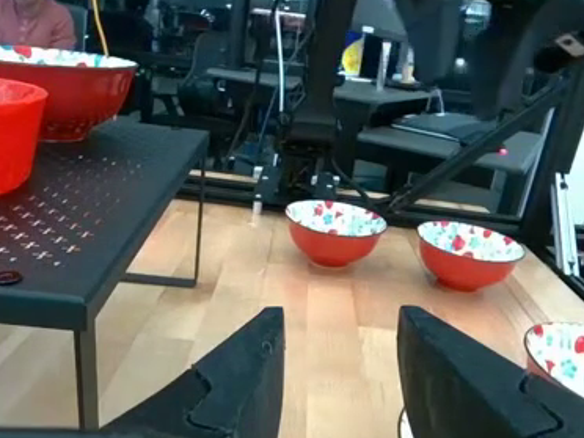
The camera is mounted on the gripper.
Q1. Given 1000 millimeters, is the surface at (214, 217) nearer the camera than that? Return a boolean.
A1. true

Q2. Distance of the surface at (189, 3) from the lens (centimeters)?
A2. 276.4 centimeters

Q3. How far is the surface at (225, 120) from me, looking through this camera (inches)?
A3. 64.6 inches

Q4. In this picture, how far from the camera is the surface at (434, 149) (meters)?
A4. 1.140 meters

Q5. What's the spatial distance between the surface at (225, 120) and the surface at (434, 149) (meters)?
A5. 0.746 meters

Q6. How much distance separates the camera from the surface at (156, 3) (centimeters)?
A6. 275.2 centimeters

